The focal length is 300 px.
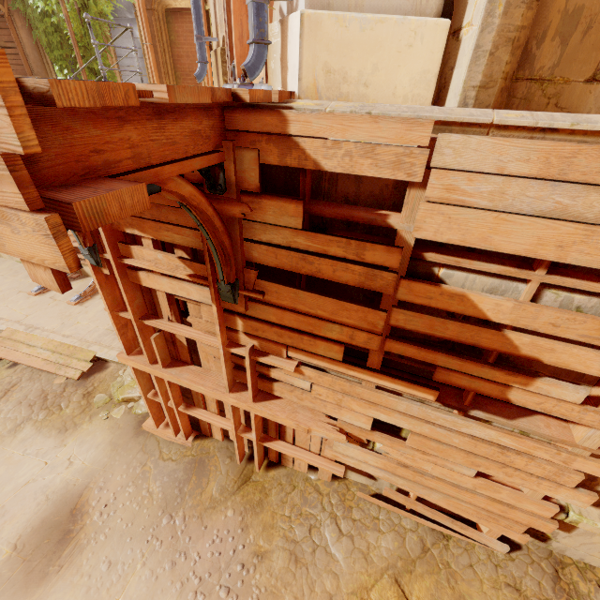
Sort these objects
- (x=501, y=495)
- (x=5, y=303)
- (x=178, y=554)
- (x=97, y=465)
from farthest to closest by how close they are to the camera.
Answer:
1. (x=5, y=303)
2. (x=97, y=465)
3. (x=178, y=554)
4. (x=501, y=495)

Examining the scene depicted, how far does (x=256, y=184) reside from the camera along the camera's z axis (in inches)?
83.6

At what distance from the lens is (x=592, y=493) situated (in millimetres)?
2533

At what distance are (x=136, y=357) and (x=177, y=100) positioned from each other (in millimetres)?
3539

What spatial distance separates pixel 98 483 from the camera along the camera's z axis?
4.54m

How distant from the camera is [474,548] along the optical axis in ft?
11.4

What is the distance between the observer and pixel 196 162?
1.82 meters

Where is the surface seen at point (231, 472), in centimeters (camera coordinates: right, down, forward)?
(-102, 254, 443)

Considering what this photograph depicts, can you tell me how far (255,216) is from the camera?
2.29 meters

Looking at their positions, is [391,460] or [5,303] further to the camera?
[5,303]

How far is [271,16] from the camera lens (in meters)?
2.65

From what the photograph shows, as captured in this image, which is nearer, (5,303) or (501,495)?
(501,495)

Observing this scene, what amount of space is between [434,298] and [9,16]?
60.8 feet

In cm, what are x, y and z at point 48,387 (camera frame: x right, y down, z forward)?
(-530, 185, 632)

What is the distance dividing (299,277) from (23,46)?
1737 centimetres

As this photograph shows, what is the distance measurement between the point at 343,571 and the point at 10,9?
1943 centimetres

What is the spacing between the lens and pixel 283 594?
335 cm

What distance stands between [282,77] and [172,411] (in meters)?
4.53

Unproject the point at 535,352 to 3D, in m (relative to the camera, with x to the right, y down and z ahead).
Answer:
(1.61, 0.36, 2.05)

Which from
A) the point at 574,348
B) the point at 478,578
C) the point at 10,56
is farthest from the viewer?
the point at 10,56

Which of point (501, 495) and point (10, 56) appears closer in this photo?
point (501, 495)

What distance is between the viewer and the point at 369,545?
3.62m

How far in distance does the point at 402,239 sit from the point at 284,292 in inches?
41.6
